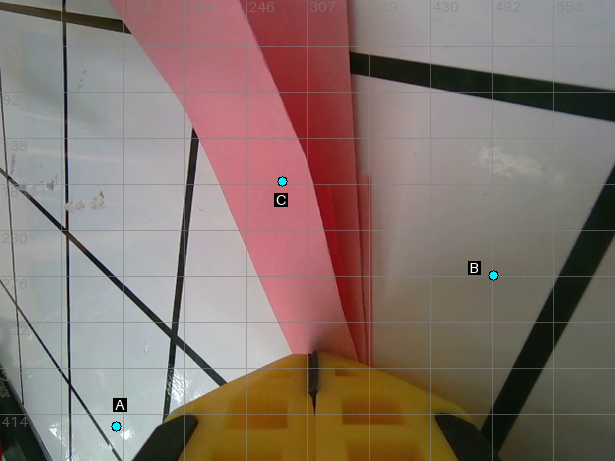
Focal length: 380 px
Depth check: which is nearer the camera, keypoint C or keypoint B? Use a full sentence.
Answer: Between keypoint B and keypoint C, the nearer to the camera turns out to be keypoint B.
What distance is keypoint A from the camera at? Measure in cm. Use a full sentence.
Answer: The distance between the lens and keypoint A is 19.1 centimeters.
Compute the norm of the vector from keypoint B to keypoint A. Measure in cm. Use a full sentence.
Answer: Keypoint B and keypoint A sit about 20.1 centimeters from each other.
